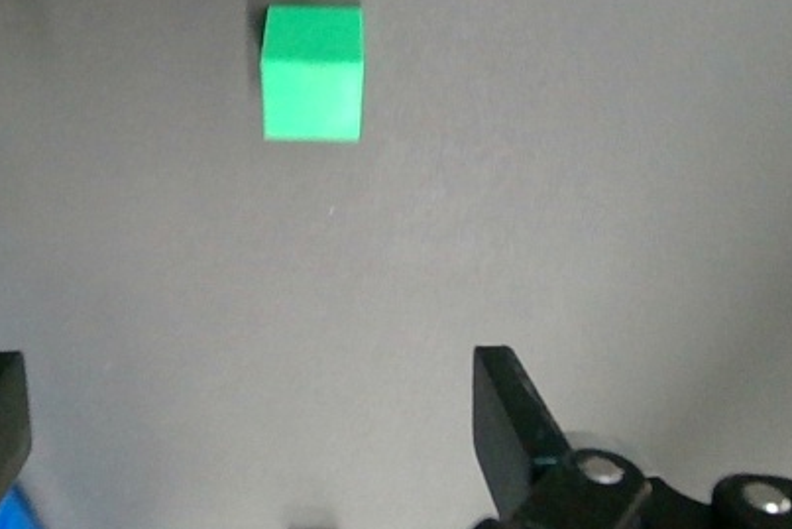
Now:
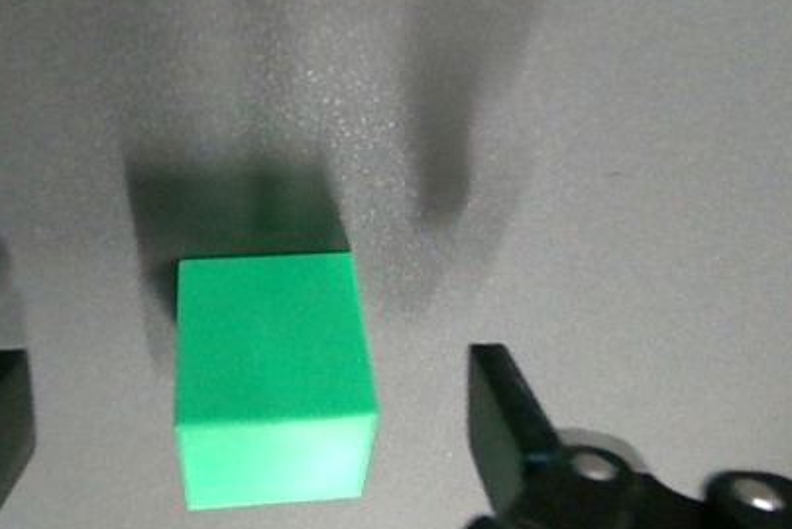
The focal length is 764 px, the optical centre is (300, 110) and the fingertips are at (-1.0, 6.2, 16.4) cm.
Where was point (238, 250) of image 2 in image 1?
[300, 0]
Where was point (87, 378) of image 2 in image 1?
[212, 82]
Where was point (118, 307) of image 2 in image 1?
[233, 38]
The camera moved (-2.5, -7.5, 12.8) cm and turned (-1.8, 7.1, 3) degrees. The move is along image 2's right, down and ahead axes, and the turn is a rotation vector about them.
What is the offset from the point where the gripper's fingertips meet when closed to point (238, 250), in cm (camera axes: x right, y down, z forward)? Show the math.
Match in image 1: (300, 0)
Lens distortion: small
Without the rotation = (300, 0) rotated by (1.8, -7.1, -3) degrees = (198, -23)
Disparity in y = -23 - 250 = -273 px
Pixels from centre = -23 - 110 = -133 px
Depth = (focal length × move down - pixels from centre × move ahead) / disparity = (764 × (-7.5) - (-133) × 12.8) / (-273) = (-5730 - (-1702.4)) / (-273) = -4027.6 / (-273) = 14.8 cm
Right of the camera = (x - centre x) × depth / focal length = (238 - 300) × 14.8 / 764 = -1.2 cm
Down from the camera = (y - centre y) × depth / focal length = (250 - 110) × 14.8 / 764 = 2.7 cm
Offset = (right, down, depth) - fingertips = (-1.2, 2.7, 14.8) - (-1.0, 6.2, 16.4) = (-0.2, -3.5, -1.6) cm
Between the fingers? no
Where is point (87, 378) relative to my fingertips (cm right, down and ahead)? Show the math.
Match in image 1: (212, 82)
Lens distortion: small
Without the rotation = (212, 82) rotated by (1.8, -7.1, -3) degrees = (112, 64)
Disparity in y = 64 - 378 = -314 px
Pixels from centre = 64 - 110 = -46 px
Depth = (focal length × move down - pixels from centre × move ahead) / disparity = (764 × (-7.5) - (-46) × 12.8) / (-314) = (-5730 - (-588.8)) / (-314) = -5141.2 / (-314) = 16.4 cm
Right of the camera = (x - centre x) × depth / focal length = (87 - 300) × 16.4 / 764 = -4.6 cm
Down from the camera = (y - centre y) × depth / focal length = (378 - 110) × 16.4 / 764 = 5.8 cm
Offset = (right, down, depth) - fingertips = (-4.6, 5.8, 16.4) - (-1.0, 6.2, 16.4) = (-3.6, -0.4, 0.0) cm
Between the fingers? maybe
